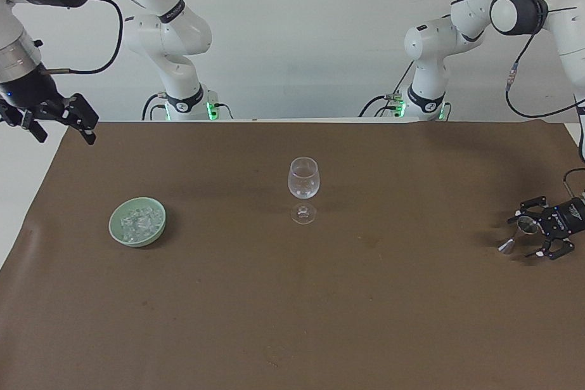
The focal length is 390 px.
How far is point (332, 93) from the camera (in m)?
1.945
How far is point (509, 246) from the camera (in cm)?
98.5
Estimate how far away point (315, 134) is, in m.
1.218
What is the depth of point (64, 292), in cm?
90.5
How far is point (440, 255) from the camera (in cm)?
97.7
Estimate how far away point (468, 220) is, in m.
1.038
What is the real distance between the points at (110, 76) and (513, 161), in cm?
172.7
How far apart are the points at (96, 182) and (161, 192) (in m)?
0.191
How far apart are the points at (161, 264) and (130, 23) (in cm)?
66.4
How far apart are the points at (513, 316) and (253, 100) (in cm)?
149.9
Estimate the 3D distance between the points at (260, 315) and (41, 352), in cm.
46.5
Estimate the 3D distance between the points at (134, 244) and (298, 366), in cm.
48.3
